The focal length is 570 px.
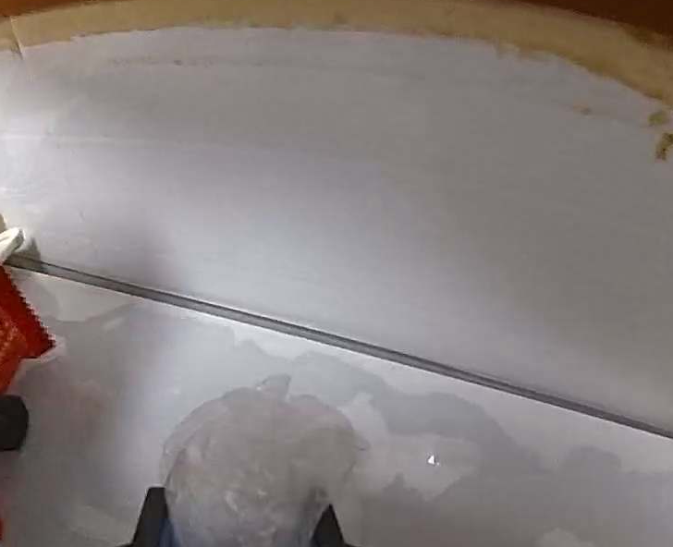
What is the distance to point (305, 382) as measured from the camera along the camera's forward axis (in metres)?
0.19

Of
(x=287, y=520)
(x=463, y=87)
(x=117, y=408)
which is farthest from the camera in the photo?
(x=117, y=408)

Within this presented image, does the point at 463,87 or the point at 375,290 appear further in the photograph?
the point at 375,290

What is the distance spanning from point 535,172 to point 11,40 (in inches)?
6.60

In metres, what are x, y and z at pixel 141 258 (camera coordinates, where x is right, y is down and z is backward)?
(-0.075, -0.007, -0.212)

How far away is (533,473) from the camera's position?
0.522ft

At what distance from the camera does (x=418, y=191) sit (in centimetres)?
15.4

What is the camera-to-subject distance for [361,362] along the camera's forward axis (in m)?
0.19

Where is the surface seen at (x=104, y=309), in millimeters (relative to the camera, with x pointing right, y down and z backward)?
(-93, 13, -215)

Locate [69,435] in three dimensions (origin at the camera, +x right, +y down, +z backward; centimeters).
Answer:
(-9.0, 5.4, -17.0)

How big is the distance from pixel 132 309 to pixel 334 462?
0.415 feet

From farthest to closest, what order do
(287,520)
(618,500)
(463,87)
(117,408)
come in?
1. (117,408)
2. (618,500)
3. (463,87)
4. (287,520)

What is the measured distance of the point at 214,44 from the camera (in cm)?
14.3

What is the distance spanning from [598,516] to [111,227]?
0.20m

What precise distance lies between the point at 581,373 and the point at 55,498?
0.575ft

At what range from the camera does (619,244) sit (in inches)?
5.52

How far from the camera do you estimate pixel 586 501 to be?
0.496 feet

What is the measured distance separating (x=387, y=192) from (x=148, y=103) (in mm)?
77

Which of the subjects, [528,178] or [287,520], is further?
[528,178]

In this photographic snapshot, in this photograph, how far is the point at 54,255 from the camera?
0.763ft

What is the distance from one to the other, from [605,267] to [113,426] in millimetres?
161

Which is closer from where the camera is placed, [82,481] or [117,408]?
[82,481]

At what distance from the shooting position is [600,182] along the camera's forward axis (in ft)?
0.43
